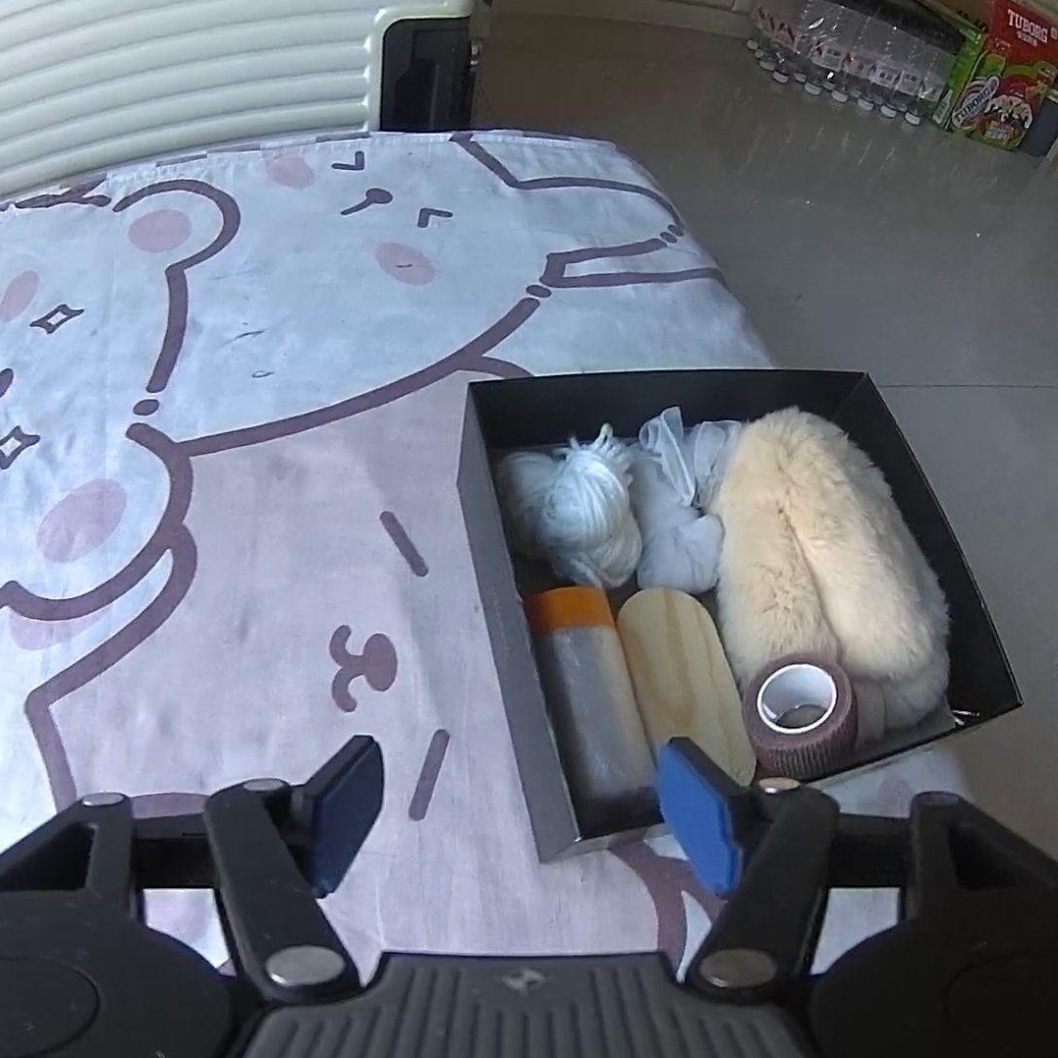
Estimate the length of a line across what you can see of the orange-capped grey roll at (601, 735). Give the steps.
True span ≈ 9.1 cm
Edge pixels: (564, 588), (625, 829)
Span in the image = √((625 − 564)² + (829 − 588)²) = 249 px
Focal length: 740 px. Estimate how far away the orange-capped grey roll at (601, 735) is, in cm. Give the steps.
Depth = focal length × true span ÷ span in the image = 740 × 9.1 ÷ 249 = 27.0 cm
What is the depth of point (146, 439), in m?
0.335
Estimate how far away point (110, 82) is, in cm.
37.0
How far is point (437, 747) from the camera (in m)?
0.284
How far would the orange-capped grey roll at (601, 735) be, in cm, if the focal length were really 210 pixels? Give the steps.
Depth = focal length × true span ÷ span in the image = 210 × 9.1 ÷ 249 = 7.7 cm
